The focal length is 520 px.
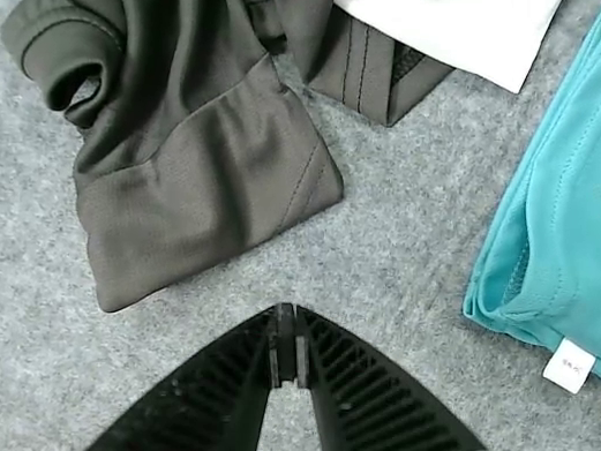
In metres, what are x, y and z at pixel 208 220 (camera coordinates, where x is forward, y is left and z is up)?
(0.189, 0.033, 0.002)

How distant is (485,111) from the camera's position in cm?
19.8

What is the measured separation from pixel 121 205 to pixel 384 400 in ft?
0.413

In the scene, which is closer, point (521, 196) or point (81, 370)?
point (521, 196)

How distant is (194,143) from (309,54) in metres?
0.052

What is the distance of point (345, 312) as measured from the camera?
211 mm

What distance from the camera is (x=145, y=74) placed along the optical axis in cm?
18.6

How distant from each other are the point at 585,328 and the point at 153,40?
178 millimetres

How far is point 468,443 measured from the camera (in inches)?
3.27

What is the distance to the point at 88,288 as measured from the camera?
8.71 inches

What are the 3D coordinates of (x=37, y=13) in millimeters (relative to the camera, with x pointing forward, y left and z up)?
(172, 84, 68)

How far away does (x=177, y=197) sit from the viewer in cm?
18.9

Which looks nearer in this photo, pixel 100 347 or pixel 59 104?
pixel 59 104

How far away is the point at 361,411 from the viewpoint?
0.307 feet

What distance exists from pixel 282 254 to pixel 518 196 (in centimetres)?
9.2

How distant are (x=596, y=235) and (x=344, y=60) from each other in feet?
0.358

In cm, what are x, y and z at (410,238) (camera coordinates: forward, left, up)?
(20.6, -4.3, -0.5)

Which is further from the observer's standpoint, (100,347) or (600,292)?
(100,347)

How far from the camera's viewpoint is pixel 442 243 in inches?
8.06

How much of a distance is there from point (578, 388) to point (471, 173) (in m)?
0.089

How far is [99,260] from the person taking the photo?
0.185 metres
